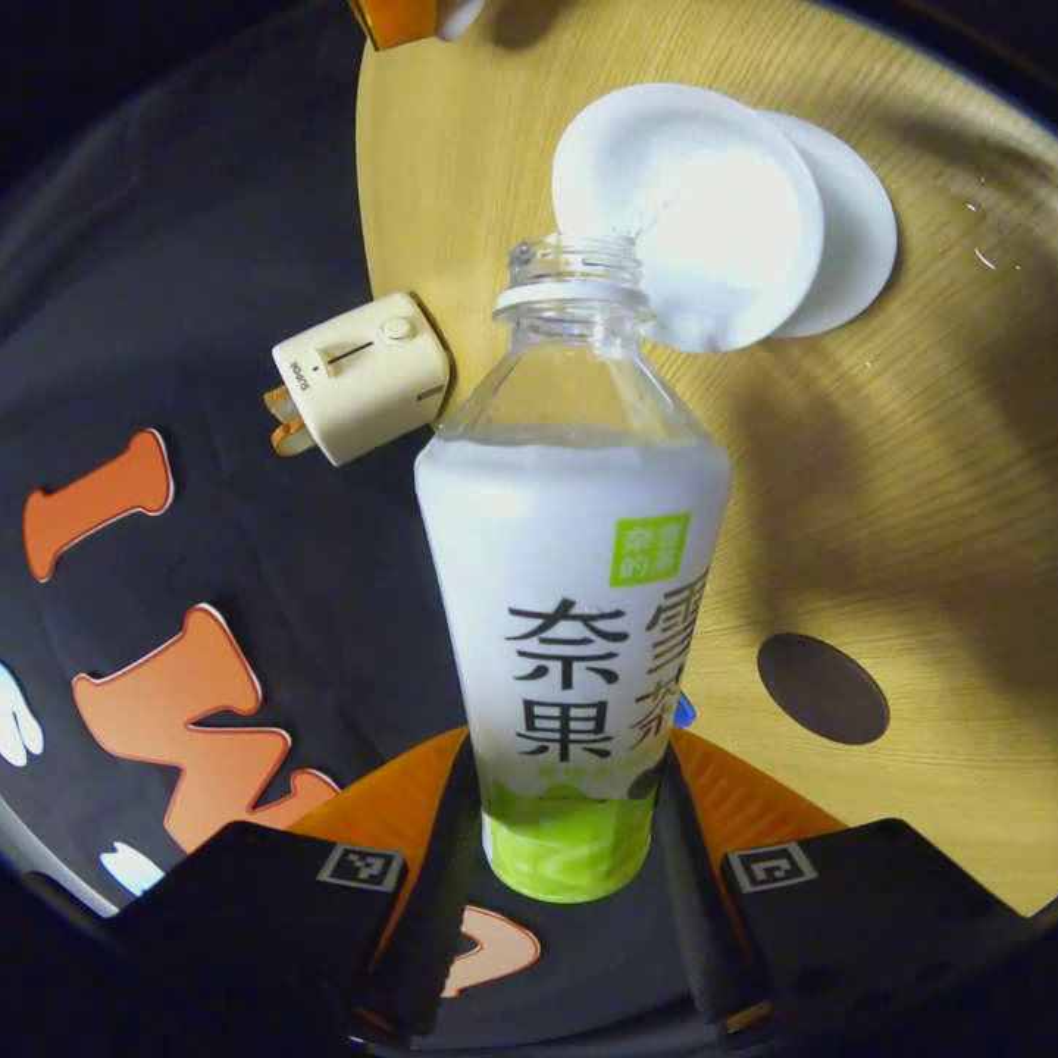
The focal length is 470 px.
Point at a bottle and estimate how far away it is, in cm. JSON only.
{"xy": [572, 472], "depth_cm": 6.8}
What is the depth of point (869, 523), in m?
0.126
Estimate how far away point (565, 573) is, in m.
0.072
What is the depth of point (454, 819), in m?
0.088
